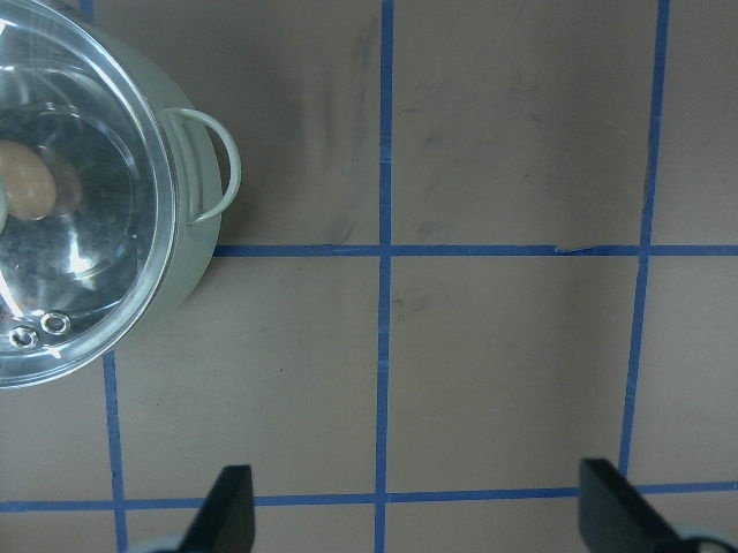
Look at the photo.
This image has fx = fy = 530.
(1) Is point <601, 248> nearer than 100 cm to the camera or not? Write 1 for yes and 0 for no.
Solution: 1
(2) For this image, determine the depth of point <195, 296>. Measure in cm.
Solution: 46.5
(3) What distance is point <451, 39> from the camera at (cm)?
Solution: 44.4
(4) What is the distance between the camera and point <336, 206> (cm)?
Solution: 46.1
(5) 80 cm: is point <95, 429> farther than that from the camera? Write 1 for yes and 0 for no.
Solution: 0
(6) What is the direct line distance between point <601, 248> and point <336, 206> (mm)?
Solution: 241
